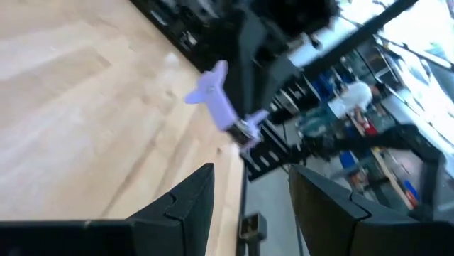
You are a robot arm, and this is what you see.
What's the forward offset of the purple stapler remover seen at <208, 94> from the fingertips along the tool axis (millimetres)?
around 26 millimetres
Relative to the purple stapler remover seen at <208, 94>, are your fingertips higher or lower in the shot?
lower
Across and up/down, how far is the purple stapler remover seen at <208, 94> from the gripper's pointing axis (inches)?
left by 0.8 inches, then up by 1.2 inches
